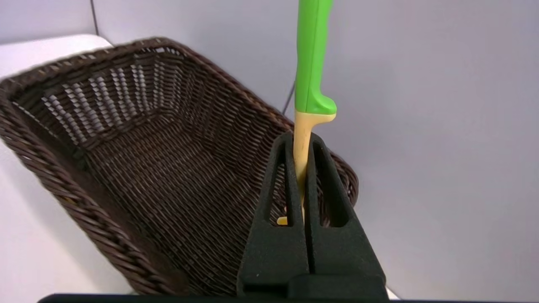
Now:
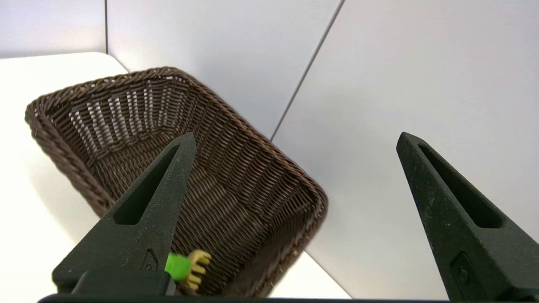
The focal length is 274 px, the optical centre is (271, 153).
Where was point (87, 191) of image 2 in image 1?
[58, 188]
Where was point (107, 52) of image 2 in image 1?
[97, 33]
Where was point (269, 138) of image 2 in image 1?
[281, 109]
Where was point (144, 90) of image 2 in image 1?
[131, 66]
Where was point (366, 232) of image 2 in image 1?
[408, 215]
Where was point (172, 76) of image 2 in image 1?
[163, 48]
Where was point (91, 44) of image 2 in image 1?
[79, 26]
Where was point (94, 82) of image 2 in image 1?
[69, 59]
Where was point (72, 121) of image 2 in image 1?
[48, 107]
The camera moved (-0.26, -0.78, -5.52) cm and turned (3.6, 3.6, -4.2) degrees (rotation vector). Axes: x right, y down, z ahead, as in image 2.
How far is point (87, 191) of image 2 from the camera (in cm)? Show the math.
Match in image 1: (58, 188)
Lens distortion: small
Corrected for the turn = (58, 188) rotated by (-3.6, -3.6, 4.2) degrees = (24, 191)
Disparity in x = 24 − 87 = -63 px
Pixels from centre = 24 − 271 = -247 px
Depth = (focal length × move right − pixels from centre × move ahead) ÷ disparity = (274 × (-0.26) − (-247) × (-5.52)) ÷ (-63) = (-71.24 − 1363.44) ÷ (-63) = -1434.68 ÷ (-63) = 22.8 cm
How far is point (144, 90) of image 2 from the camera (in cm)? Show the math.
Match in image 1: (131, 66)
Lens distortion: small
Corrected for the turn = (131, 66) rotated by (-3.6, -3.6, 4.2) degrees = (118, 71)
Disparity in x = 118 − 144 = -26 px
Pixels from centre = 118 − 271 = -153 px
Depth = (focal length × move right − pixels from centre × move ahead) ÷ disparity = (274 × (-0.26) − (-153) × (-5.52)) ÷ (-26) = (-71.24 − 844.56) ÷ (-26) = -915.8 ÷ (-26) = 35.2 cm
